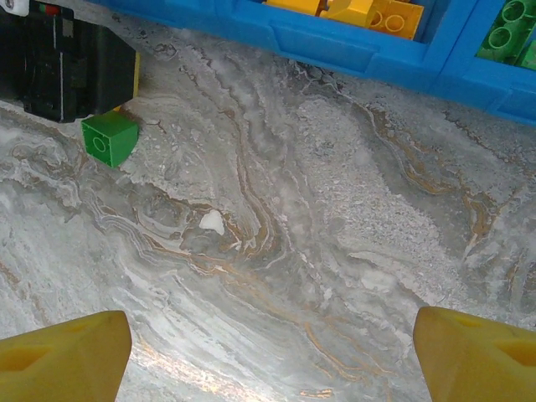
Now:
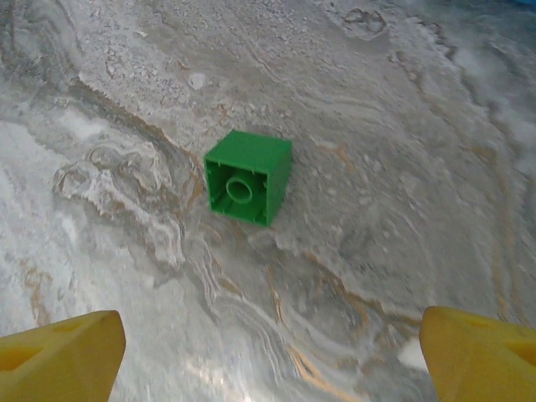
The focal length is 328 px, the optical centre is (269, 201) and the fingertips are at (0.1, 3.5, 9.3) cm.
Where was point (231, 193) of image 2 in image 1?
[96, 145]
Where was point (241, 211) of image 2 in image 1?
[101, 156]
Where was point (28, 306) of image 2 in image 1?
out of view
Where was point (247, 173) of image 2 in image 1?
[101, 135]
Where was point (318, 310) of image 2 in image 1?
[157, 211]
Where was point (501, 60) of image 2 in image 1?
[232, 64]
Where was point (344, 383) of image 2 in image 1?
[174, 246]
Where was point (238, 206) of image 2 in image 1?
[100, 153]
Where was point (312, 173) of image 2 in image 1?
[146, 139]
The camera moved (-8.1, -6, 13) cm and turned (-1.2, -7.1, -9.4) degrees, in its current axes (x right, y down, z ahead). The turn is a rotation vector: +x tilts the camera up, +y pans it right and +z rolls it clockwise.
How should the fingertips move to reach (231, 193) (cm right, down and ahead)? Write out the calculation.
Match in image 1: (96, 145)
Lens distortion: small
Without the rotation = (96, 145) rotated by (1.2, 7.1, 9.4) degrees = (155, 118)
Shift in x = 155 - 231 = -76 px
Pixels from centre = 155 - 269 = -114 px
Depth = (focal length · move right - pixels from centre · move ahead) / shift = (328 · (-8.1) - (-114) · 13) / (-76) = (-2656.8 - (-1482)) / (-76) = -1174.8 / (-76) = 15.5 cm
Right of the camera = (x - centre x) · depth / focal length = (231 - 269) · 15.5 / 328 = -1.8 cm
Down from the camera = (y - centre y) · depth / focal length = (193 - 201) · 15.5 / 328 = -0.4 cm
From the fingertips = (right, down, depth) - fingertips = (-1.8, -0.4, 15.5) - (0.1, 3.5, 9.3) = (-1.9, -3.9, 6.2) cm
Is that point where the fingertips would close? no
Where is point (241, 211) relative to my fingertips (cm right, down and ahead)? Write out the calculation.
Match in image 1: (101, 156)
Lens distortion: small
Without the rotation = (101, 156) rotated by (1.2, 7.1, 9.4) degrees = (158, 129)
Shift in x = 158 - 241 = -83 px
Pixels from centre = 158 - 269 = -111 px
Depth = (focal length · move right - pixels from centre · move ahead) / shift = (328 · (-8.1) - (-111) · 13) / (-83) = (-2656.8 - (-1443)) / (-83) = -1213.8 / (-83) = 14.6 cm
Right of the camera = (x - centre x) · depth / focal length = (241 - 269) · 14.6 / 328 = -1.2 cm
Down from the camera = (y - centre y) · depth / focal length = (211 - 201) · 14.6 / 328 = 0.4 cm
From the fingertips = (right, down, depth) - fingertips = (-1.2, 0.4, 14.6) - (0.1, 3.5, 9.3) = (-1.3, -3.1, 5.3) cm
Is that point where the fingertips would close? no
